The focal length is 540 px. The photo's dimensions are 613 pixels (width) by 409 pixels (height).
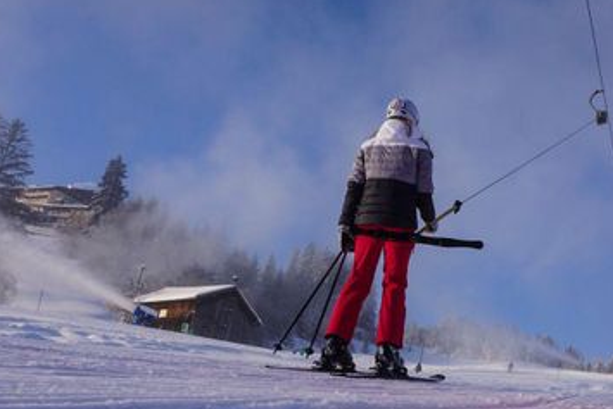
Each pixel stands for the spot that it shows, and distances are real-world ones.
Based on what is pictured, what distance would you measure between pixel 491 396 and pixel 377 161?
7.19ft

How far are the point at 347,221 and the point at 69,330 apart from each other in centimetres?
252

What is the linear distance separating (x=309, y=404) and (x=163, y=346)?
372 cm

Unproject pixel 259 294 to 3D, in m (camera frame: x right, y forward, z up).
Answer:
(-4.79, 58.71, -9.75)

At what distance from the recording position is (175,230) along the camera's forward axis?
204 ft

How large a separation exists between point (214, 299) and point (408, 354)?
103ft

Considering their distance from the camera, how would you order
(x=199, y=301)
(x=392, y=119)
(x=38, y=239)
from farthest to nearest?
(x=38, y=239), (x=199, y=301), (x=392, y=119)

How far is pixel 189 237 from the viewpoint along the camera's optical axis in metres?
63.2

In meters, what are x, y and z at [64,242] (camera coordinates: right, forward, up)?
(-22.38, 54.53, -3.80)

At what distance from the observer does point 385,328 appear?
3.85m

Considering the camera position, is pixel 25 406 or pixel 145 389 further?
pixel 145 389

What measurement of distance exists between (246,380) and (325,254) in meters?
61.7

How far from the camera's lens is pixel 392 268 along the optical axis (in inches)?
156

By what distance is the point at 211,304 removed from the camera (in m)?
37.4

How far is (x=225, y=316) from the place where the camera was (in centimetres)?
3812

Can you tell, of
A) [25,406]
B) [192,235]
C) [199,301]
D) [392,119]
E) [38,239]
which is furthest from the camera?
[192,235]

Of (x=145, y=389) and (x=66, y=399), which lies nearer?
(x=66, y=399)

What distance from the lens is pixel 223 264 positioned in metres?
60.9

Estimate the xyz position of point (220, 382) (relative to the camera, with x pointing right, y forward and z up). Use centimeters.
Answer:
(-30, 193, -63)

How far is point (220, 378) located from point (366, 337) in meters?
64.0

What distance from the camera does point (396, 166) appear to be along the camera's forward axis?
4281 millimetres

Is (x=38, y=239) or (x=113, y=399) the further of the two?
(x=38, y=239)

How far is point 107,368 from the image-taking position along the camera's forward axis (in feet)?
6.60
